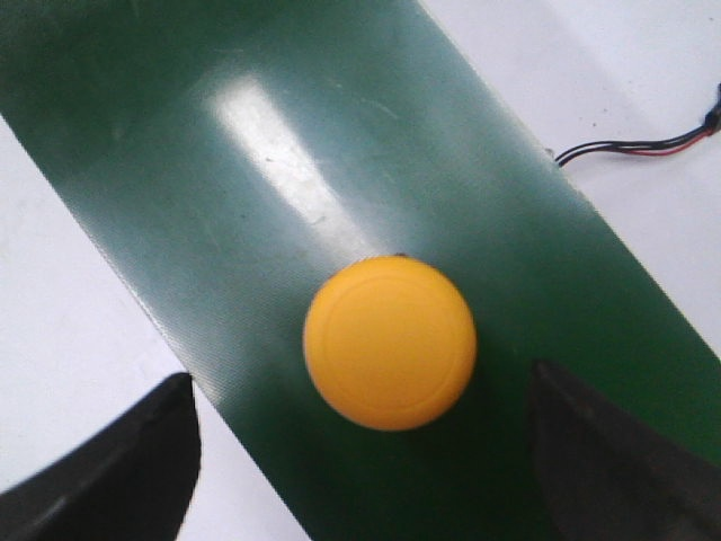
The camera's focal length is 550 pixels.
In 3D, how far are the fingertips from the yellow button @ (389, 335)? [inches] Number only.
0.8
